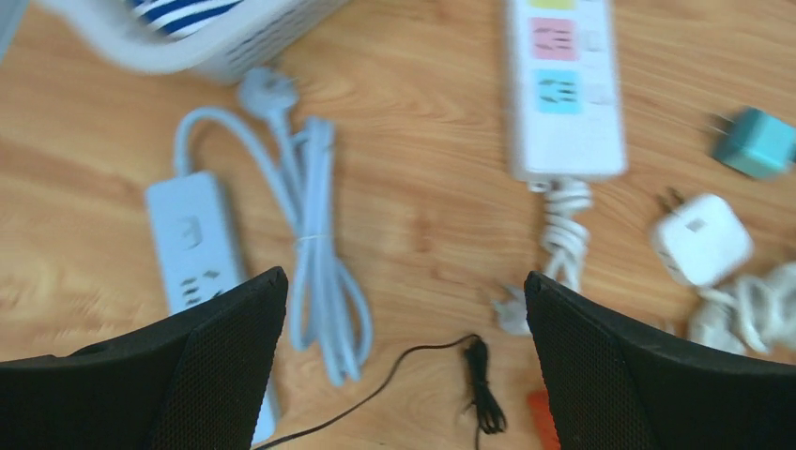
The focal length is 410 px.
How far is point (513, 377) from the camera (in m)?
0.290
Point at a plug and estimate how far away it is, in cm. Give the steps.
Location: (703, 244)
Edges: (660, 260), (732, 210)
Span in pixels = sqrt((732 - 660)**2 + (260 - 210)**2) = 88 px
True span ~ 6.8 cm
Distance = focal length * true span / span in pixels = 410 * 6.8 / 88 = 31.7 cm
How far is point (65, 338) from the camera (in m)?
0.264
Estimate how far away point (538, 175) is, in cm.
29.2
